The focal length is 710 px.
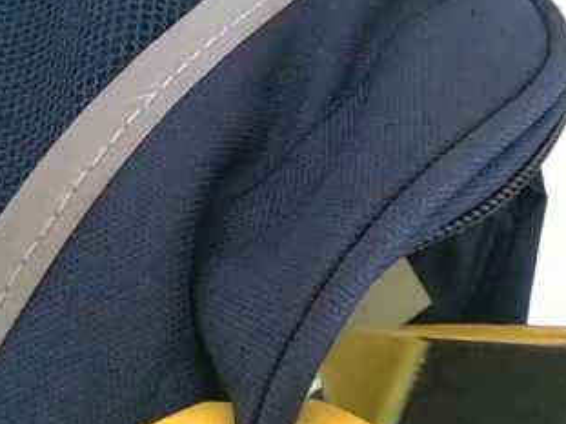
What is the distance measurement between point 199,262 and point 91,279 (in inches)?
0.63

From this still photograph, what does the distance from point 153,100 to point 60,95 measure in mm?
24

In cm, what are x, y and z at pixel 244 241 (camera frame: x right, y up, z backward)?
(-0.5, -0.4, -9.9)

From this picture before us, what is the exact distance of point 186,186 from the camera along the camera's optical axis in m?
0.104

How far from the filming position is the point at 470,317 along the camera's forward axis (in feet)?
0.765

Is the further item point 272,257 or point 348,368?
point 348,368

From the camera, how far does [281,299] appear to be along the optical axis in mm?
86

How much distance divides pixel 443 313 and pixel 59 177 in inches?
5.93

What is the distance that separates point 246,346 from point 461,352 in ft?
0.247

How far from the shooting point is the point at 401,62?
10.4 cm

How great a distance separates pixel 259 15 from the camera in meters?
0.108

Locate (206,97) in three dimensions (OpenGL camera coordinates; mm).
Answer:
(-11, 17, -105)

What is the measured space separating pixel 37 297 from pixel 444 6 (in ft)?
0.250

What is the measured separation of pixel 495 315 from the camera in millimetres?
237

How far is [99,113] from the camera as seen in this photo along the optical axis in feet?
0.342

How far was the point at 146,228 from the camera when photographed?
0.338 ft

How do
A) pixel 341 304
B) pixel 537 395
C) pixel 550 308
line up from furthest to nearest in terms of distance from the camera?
1. pixel 550 308
2. pixel 537 395
3. pixel 341 304

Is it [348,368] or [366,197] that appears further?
[348,368]

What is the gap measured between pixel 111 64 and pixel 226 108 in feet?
0.079

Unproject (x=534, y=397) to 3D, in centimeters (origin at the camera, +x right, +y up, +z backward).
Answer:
(4.9, -3.6, -14.0)

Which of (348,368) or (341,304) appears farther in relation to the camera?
(348,368)

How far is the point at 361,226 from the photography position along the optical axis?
0.279ft

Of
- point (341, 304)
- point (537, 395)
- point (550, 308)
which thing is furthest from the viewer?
point (550, 308)
